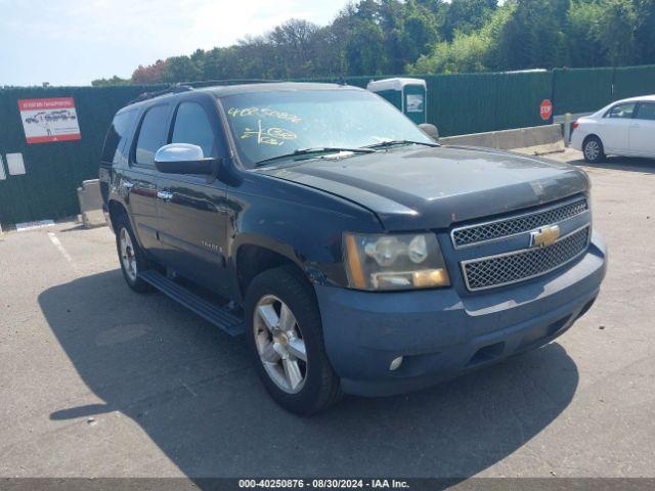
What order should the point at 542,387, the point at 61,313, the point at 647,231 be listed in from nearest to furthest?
1. the point at 542,387
2. the point at 61,313
3. the point at 647,231

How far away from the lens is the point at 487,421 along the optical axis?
10.8 ft

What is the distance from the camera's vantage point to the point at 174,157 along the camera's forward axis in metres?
3.79

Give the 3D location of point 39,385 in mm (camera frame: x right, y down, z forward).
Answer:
(-2033, 986, 4160)

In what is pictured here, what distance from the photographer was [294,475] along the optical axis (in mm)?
2936

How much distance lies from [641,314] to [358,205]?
119 inches

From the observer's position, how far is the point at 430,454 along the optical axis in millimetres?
3023

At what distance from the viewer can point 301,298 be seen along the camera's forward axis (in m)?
3.13

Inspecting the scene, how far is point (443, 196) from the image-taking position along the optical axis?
294cm

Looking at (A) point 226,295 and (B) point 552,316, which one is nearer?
(B) point 552,316

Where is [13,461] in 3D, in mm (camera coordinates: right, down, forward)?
(-1710, 1180, 3215)

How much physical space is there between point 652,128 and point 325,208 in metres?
11.9

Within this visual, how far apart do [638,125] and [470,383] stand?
1119 centimetres

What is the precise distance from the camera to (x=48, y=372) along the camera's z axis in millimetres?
4352

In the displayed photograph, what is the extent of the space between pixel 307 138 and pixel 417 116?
994 cm

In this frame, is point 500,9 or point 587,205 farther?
point 500,9

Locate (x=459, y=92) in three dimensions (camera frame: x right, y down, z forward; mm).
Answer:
(3795, -4416, 17016)

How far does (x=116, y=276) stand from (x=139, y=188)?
207 centimetres

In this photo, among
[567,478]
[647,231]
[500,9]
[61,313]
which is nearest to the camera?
[567,478]

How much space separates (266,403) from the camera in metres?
3.66

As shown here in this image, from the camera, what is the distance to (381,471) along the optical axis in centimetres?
292

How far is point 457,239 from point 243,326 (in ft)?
5.40
